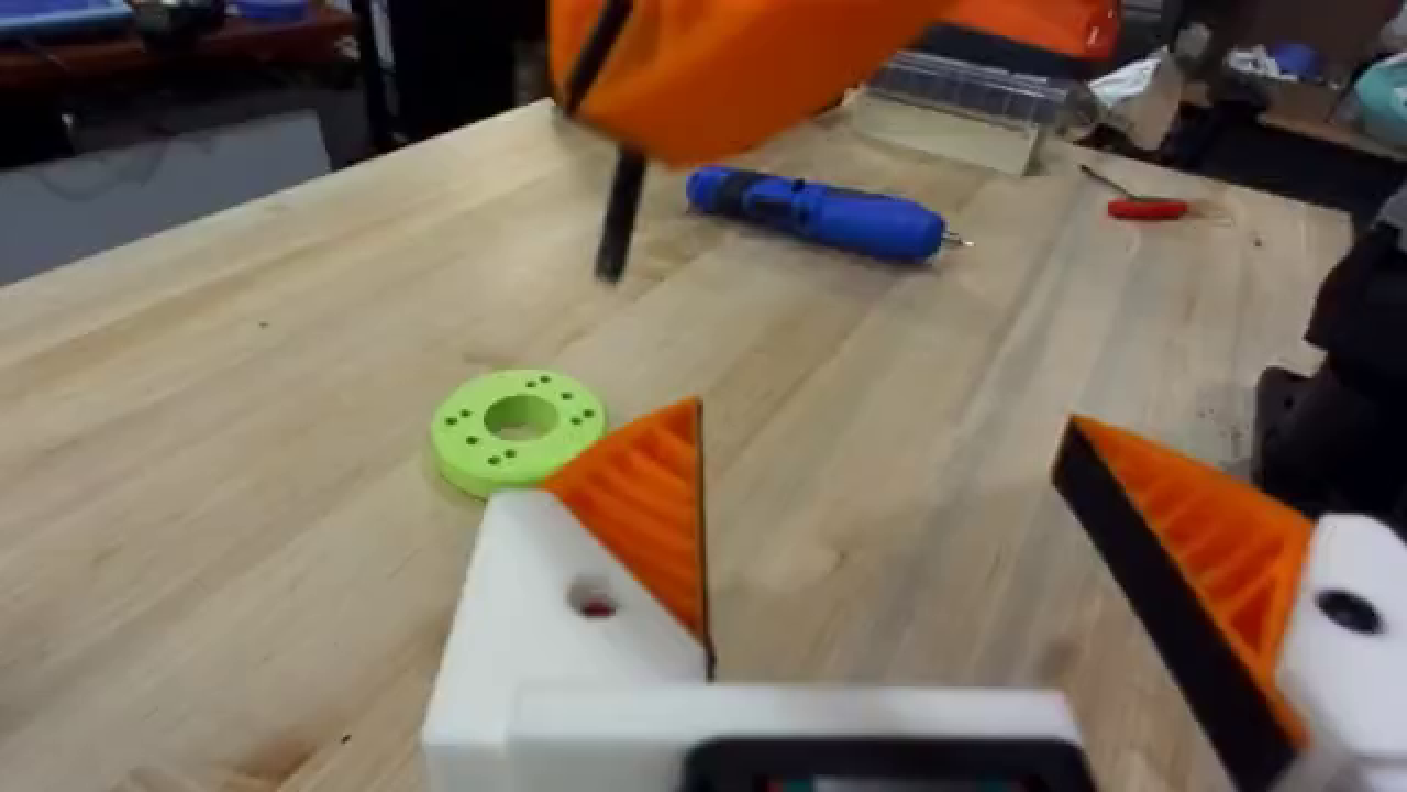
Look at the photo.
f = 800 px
> What's the real length of the screwdriver at [871, 223], longest dimension? Reply in plain English.
It's about 0.236 m long.
> How wide does the screwdriver at [871, 223] measure? Reply in plain English.
Roughly 0.042 m.
> distance from camera to the screwdriver at [871, 223]? Reply in plain English.
Somewhere near 0.605 m.
